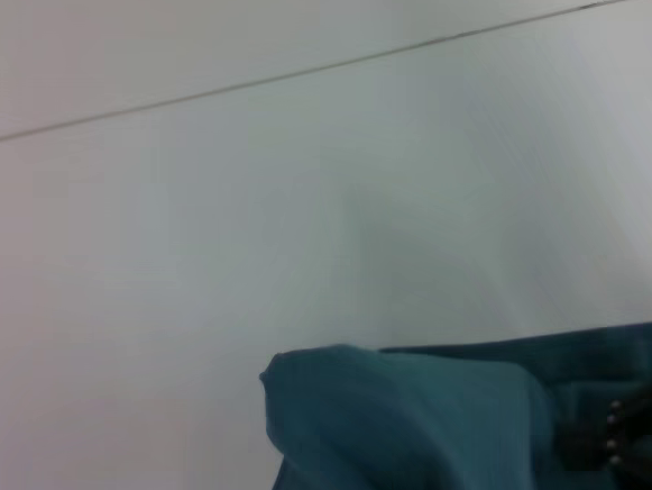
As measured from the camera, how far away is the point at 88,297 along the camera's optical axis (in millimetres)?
398

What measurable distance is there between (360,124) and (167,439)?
0.792ft

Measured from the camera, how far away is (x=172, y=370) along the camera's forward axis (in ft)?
1.272

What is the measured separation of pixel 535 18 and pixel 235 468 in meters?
0.397

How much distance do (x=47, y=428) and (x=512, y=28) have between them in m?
0.423

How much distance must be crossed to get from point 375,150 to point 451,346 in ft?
0.468

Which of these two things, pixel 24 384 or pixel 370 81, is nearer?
pixel 24 384

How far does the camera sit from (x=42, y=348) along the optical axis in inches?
15.09

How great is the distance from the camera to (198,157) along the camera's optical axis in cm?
44.7

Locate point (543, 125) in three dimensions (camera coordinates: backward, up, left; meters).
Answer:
(-0.492, 0.085, -0.155)

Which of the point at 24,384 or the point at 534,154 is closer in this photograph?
the point at 24,384

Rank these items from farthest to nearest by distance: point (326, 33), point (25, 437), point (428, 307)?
point (326, 33)
point (428, 307)
point (25, 437)

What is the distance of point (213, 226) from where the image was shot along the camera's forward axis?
0.428 m

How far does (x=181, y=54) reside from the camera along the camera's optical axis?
47.8 cm

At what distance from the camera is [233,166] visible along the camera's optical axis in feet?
1.467

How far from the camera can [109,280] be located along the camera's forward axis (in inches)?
15.92

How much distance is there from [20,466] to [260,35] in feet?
1.050

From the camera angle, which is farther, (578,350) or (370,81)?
(370,81)

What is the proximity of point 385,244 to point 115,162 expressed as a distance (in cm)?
18.1

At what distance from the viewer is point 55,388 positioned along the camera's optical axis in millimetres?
375

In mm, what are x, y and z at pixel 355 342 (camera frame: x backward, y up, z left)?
(-408, -58, -17)

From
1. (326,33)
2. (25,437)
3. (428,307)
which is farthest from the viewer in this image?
(326,33)

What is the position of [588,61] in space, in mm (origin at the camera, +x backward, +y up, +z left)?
(-522, 138, -197)
